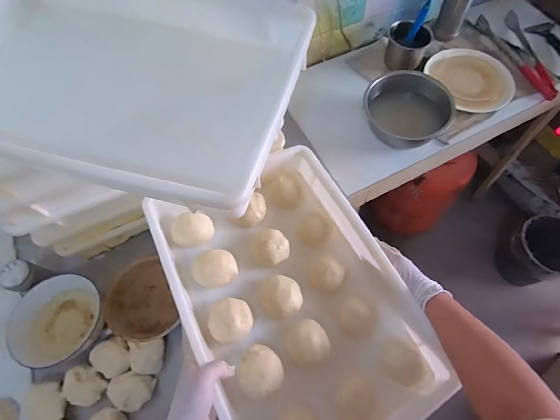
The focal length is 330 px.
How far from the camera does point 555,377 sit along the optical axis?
3.554 feet

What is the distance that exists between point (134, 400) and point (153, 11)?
0.652m

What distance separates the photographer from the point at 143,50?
613 millimetres

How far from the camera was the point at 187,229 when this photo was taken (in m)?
0.541

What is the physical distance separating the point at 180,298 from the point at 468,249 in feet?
4.743

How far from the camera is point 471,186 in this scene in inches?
59.30

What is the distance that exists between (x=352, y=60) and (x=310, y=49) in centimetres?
12.8

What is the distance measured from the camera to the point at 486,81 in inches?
32.85

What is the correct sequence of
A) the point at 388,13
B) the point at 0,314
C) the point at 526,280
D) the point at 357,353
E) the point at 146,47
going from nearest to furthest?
1. the point at 357,353
2. the point at 146,47
3. the point at 0,314
4. the point at 388,13
5. the point at 526,280

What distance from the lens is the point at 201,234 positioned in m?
0.552

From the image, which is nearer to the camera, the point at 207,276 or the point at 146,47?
the point at 207,276

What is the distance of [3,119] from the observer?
0.529 meters

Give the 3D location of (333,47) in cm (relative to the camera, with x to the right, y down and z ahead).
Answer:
(15.5, -45.8, 91.9)

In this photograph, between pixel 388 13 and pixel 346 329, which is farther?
pixel 388 13

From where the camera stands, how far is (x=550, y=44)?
2.957 ft

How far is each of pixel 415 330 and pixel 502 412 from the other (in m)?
0.176

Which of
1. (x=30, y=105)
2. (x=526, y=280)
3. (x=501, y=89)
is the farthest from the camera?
(x=526, y=280)

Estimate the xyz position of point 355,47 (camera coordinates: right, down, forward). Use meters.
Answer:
(0.224, -0.472, 0.943)

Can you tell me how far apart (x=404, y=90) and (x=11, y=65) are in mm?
742

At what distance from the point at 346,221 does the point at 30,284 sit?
565 mm

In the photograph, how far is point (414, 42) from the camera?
0.872m

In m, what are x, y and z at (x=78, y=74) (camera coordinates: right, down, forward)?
(-0.329, -0.224, 0.583)

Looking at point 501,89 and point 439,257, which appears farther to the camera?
point 439,257
